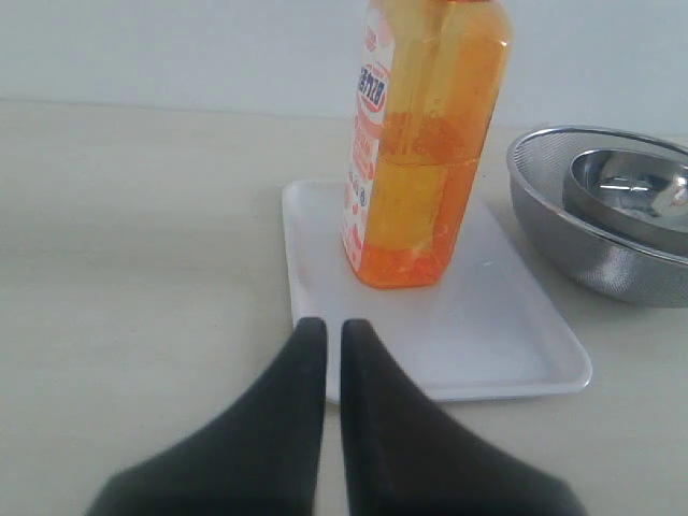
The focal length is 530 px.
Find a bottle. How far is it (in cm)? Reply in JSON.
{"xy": [433, 63], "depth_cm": 31.4}
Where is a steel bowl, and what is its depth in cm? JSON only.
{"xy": [634, 273], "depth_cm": 38.1}
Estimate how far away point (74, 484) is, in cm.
26.4
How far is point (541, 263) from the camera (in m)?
0.45
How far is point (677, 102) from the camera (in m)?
0.72
